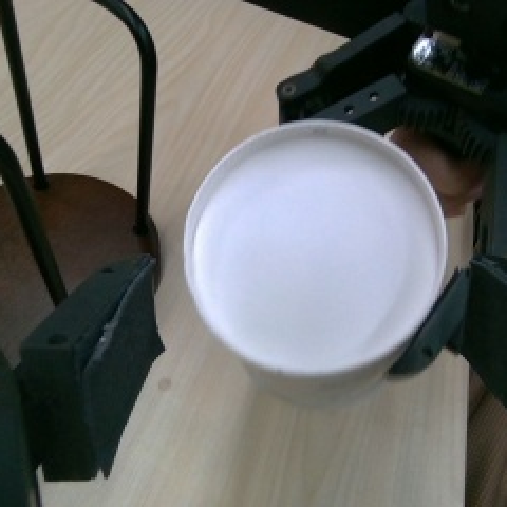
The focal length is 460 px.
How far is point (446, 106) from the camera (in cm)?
16.2
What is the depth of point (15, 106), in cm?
30.9
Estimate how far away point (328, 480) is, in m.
0.205
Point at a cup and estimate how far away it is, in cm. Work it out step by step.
Location: (317, 233)
Endpoints: (241, 358), (386, 140)
Apparent size = √((386 - 241)² + (358 - 140)²) = 262 px
True size ≈ 5.3 cm
Distance = focal length × true size / apparent size = 460 × 5.3 / 262 = 9.3 cm
